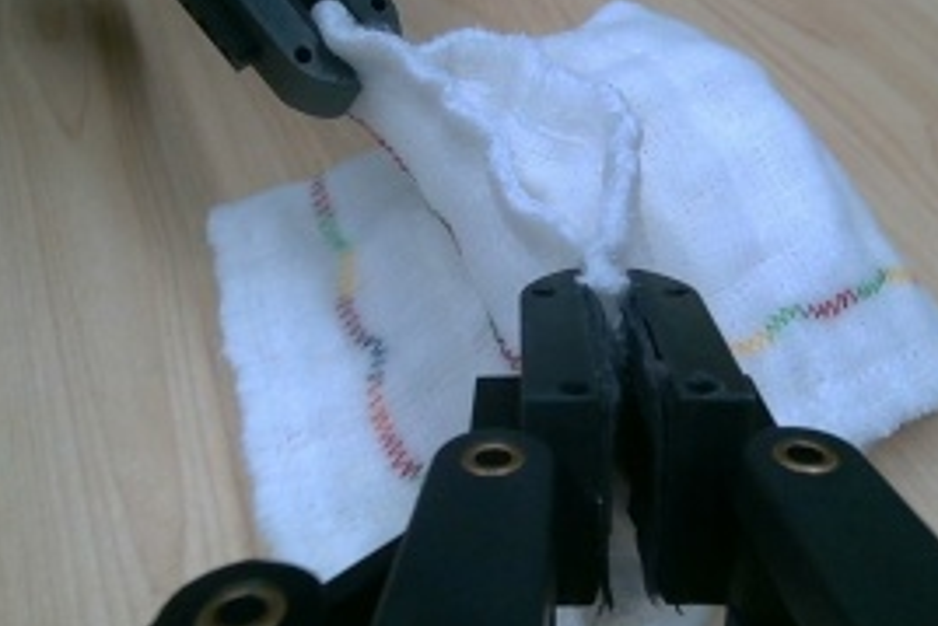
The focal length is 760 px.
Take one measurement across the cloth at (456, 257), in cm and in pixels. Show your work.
Real span ≈ 14.6 cm
Edge pixels: (222, 316), (837, 164)
Span in the image = sqrt((837 - 222)^2 + (316 - 164)^2) = 634 px
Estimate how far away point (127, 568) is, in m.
0.151
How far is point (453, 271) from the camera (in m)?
0.176
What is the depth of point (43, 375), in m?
0.176
